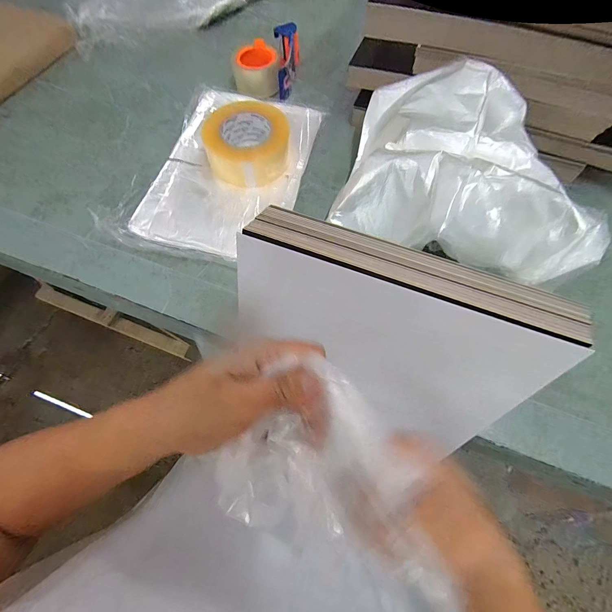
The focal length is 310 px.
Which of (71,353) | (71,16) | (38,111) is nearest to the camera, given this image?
(38,111)

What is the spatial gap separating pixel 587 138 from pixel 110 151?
0.767m

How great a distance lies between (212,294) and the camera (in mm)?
438

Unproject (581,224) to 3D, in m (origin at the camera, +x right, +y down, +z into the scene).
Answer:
(0.308, -0.092, 0.351)

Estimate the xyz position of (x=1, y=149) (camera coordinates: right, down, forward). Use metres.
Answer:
(-0.542, -0.278, 0.558)

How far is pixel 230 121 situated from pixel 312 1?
1.831 ft

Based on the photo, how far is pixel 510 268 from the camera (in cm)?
40.8

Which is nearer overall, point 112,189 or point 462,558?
point 462,558

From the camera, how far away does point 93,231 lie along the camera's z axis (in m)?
0.470

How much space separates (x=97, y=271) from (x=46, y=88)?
0.493m

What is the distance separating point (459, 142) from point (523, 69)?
233 mm

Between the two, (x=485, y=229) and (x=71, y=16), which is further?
(x=71, y=16)

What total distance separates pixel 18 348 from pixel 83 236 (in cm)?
123.3

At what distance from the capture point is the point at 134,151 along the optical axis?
0.553 metres

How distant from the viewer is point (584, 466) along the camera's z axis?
0.347 meters

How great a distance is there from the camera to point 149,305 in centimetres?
43.5

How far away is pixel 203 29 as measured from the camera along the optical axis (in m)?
0.688

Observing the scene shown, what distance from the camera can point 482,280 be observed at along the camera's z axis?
27.1 centimetres

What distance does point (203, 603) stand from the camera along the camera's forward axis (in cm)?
21.5

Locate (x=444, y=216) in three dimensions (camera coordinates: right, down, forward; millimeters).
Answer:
(151, -98, 342)

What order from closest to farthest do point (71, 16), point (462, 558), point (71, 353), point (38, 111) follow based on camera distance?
point (462, 558), point (38, 111), point (71, 16), point (71, 353)

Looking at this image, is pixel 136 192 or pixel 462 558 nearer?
pixel 462 558

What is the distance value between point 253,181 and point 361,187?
17.3 centimetres
